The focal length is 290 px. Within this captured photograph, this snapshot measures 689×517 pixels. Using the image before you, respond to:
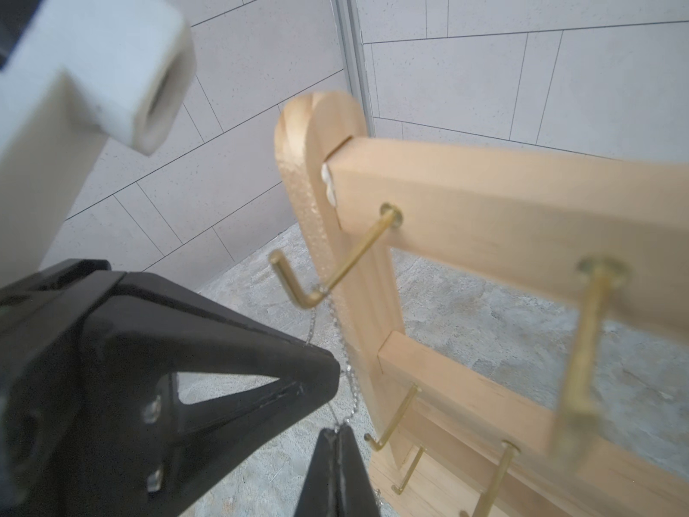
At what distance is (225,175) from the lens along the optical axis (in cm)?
53.3

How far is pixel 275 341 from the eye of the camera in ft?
0.326

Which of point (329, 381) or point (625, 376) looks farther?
point (625, 376)

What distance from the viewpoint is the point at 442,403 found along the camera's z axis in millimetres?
124

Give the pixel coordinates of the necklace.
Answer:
[348,368]

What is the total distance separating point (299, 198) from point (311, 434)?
0.945 ft

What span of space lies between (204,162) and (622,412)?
61.4 centimetres

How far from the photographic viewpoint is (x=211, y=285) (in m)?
0.506

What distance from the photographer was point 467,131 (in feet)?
1.618

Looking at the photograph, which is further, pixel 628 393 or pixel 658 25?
pixel 658 25

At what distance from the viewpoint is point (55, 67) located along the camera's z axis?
68 mm

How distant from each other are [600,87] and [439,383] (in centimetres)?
40.4

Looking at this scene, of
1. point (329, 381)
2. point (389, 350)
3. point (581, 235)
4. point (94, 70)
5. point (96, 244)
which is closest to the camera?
point (581, 235)

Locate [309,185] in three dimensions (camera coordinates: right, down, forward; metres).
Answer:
(-0.009, -0.017, 0.076)

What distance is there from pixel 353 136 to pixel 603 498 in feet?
0.425

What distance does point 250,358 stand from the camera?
89 millimetres

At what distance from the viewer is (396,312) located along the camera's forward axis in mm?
140

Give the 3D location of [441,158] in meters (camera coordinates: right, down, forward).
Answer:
(0.021, -0.020, 0.064)
